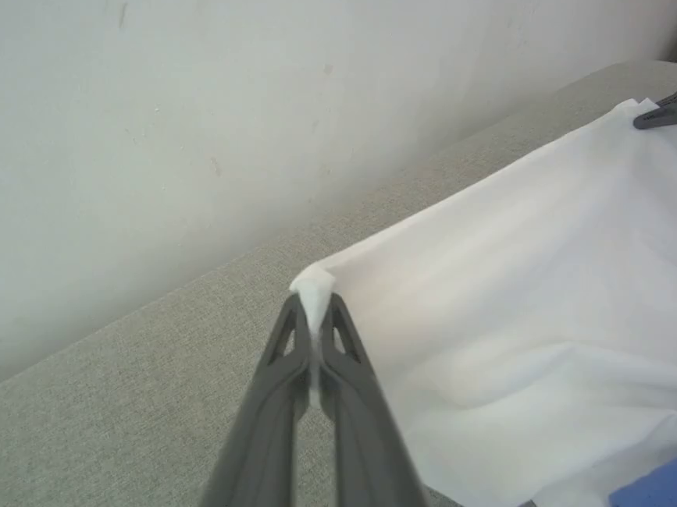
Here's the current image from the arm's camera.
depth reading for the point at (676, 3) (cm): 58.1
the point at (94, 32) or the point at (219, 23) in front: point at (94, 32)
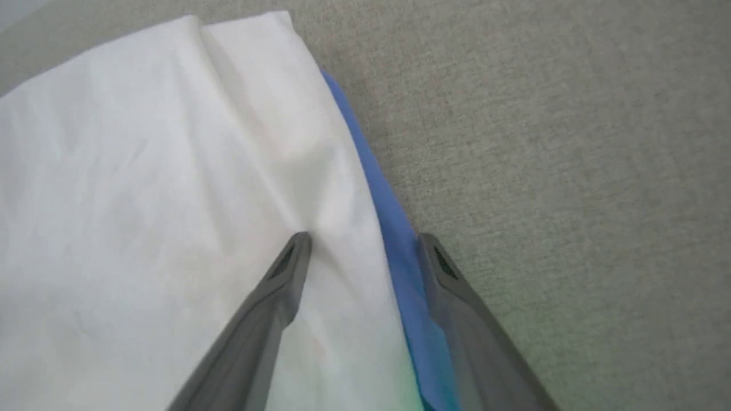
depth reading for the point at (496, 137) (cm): 10.8
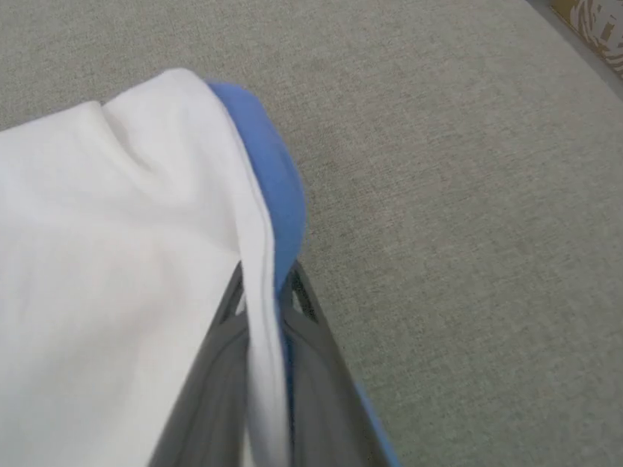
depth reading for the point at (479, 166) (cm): 16.3
